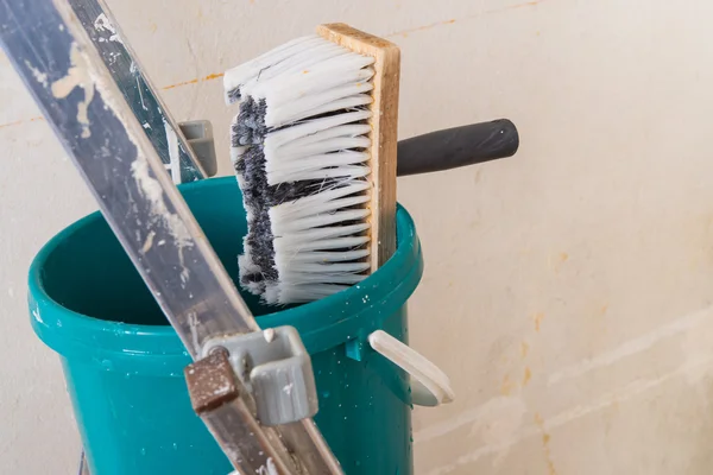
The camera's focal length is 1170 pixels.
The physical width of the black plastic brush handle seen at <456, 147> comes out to 3 centimetres.
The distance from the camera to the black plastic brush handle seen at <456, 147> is 95 centimetres.
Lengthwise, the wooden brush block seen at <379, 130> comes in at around 16 centimetres.
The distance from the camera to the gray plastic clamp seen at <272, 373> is 63 centimetres.
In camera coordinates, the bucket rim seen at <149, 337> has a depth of 72 centimetres.
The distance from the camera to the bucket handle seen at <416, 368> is 79 centimetres.
